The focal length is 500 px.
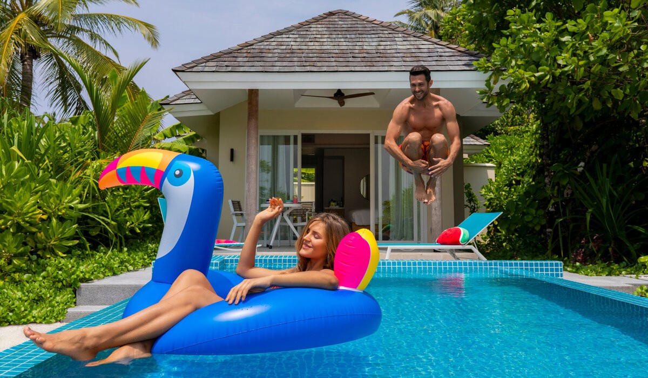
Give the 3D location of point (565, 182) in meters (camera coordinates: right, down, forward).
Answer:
(3.51, -0.09, 7.30)

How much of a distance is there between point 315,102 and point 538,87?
16.1 ft

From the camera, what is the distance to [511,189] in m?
9.58

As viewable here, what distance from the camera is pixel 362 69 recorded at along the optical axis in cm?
812

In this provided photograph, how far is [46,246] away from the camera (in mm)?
5211

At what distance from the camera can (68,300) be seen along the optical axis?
14.8 feet

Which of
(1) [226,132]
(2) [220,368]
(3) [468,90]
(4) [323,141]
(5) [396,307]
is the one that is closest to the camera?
(2) [220,368]

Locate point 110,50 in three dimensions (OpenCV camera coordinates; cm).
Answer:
(-799, -520, 1878)

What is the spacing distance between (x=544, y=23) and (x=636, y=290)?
3.18 meters

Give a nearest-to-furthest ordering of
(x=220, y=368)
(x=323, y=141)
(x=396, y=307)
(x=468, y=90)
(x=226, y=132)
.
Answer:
(x=220, y=368), (x=396, y=307), (x=468, y=90), (x=226, y=132), (x=323, y=141)

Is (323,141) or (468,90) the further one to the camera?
(323,141)

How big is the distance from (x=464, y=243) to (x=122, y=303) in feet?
15.2

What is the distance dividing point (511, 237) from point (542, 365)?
663 cm

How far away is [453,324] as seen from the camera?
3609mm

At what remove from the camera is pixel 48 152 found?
625cm

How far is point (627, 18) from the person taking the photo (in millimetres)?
6180

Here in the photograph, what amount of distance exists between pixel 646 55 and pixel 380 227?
6132mm

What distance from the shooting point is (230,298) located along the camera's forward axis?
2.56 metres

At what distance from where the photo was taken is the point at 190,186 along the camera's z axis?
290cm

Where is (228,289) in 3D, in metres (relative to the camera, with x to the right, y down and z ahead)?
(-0.61, 0.64, 3.20)

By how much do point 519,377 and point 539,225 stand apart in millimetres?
5596

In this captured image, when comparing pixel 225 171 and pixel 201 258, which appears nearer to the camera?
pixel 201 258

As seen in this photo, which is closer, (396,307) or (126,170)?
(126,170)
